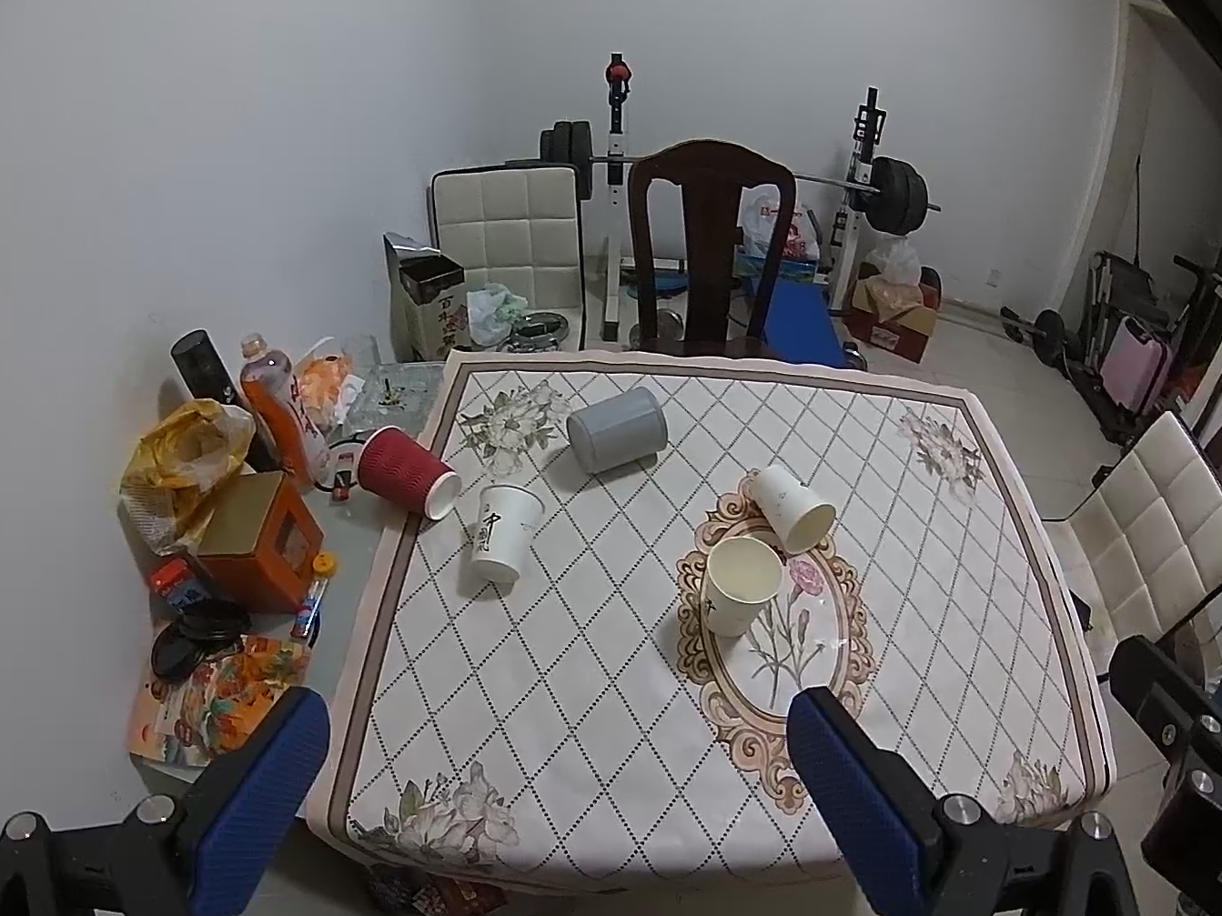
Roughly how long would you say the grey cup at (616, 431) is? 11.6 centimeters
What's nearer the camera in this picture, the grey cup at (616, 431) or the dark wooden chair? the grey cup
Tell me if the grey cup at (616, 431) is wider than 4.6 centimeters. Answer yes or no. yes
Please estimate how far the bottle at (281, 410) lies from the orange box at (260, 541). 18.9 centimeters
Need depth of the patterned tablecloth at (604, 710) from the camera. 51.2 centimeters
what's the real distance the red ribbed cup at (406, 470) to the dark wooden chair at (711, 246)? 104.5 centimeters
